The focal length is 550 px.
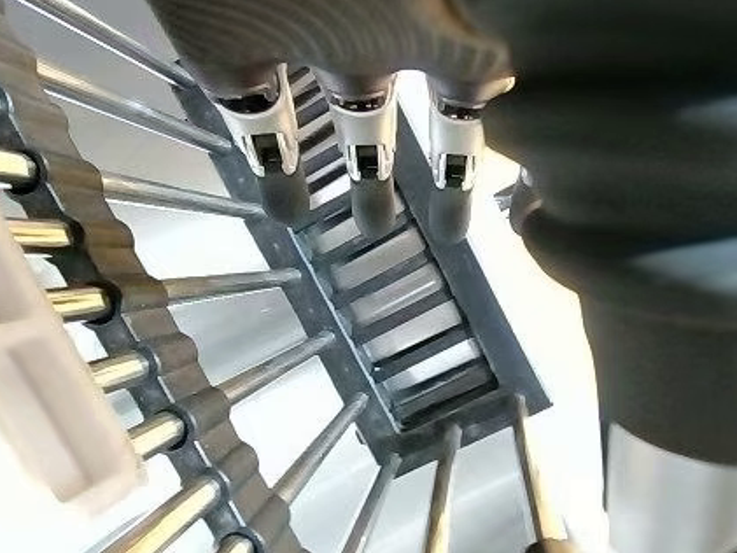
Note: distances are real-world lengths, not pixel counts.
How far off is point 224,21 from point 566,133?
0.058m

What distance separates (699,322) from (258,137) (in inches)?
4.68

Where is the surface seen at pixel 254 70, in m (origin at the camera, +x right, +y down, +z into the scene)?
(-0.021, -0.039, 0.112)

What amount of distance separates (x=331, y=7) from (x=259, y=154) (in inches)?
3.15

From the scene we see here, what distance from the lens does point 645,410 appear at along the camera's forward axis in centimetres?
6.6

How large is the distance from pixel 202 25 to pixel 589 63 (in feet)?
0.208

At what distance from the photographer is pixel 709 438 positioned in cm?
6.2

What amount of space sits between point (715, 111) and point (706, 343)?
2.5cm

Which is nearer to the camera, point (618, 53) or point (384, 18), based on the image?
point (618, 53)

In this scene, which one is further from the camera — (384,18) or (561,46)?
(384,18)

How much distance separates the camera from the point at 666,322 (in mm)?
58

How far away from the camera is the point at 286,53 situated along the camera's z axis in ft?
0.309

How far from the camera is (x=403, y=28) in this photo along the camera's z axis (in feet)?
0.260

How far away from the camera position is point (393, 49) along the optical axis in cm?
8.6

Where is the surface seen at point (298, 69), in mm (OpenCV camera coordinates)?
(-35, -104, 297)

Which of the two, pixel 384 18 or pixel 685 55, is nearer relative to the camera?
pixel 685 55

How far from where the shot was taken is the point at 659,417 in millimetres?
64

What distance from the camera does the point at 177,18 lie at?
9.3 cm

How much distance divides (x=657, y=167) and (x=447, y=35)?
3.5 centimetres

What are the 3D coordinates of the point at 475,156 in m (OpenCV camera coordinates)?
(0.030, -0.034, 0.158)

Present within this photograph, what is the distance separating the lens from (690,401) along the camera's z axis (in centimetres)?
6.1
